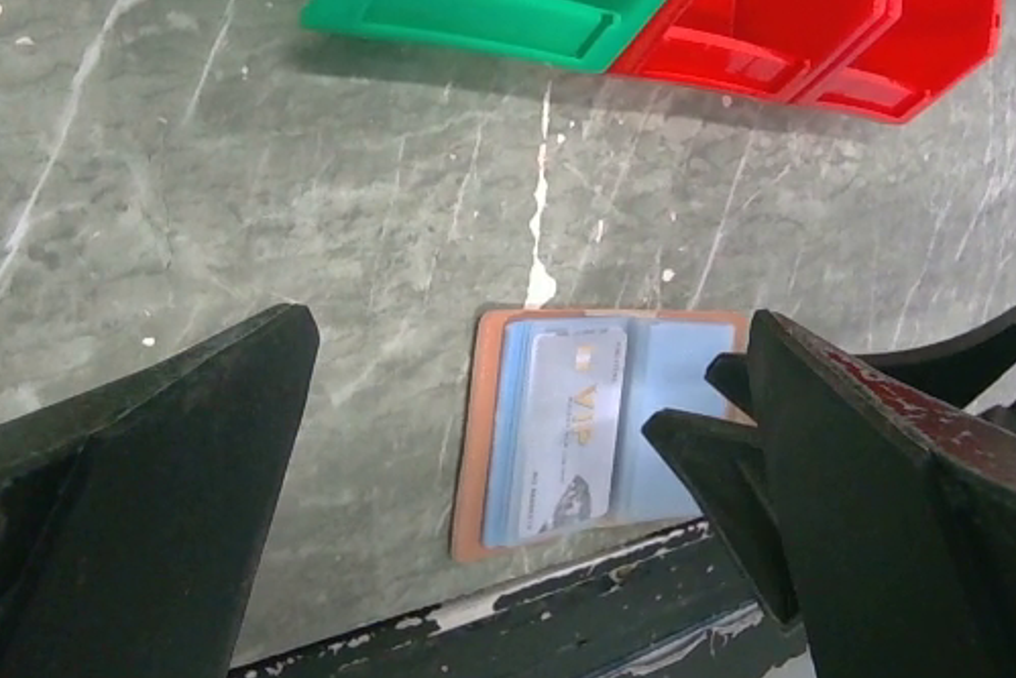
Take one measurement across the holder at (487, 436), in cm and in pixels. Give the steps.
Physical span: about 9.9 cm
Opposite edges: (595, 526), (602, 310)
Apparent span = sqrt((602 - 595)^2 + (526 - 310)^2) = 216 px
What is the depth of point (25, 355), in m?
0.224
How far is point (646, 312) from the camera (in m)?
0.384
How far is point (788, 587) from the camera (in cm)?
26.3
